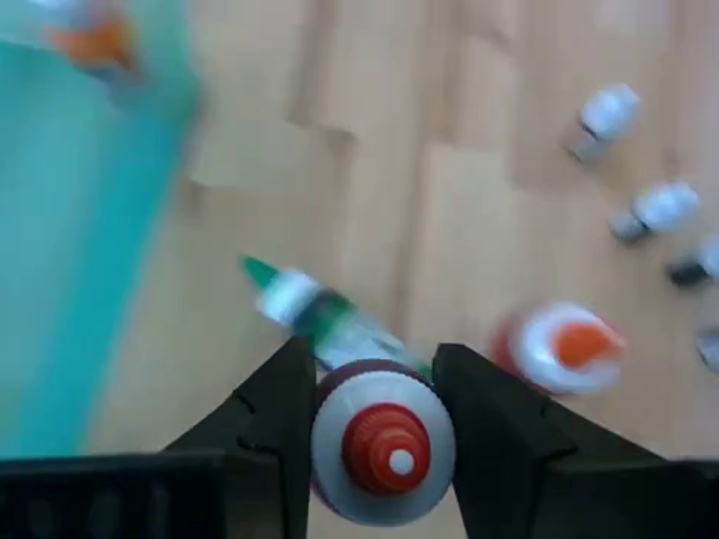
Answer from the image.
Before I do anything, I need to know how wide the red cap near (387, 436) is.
0.015 m
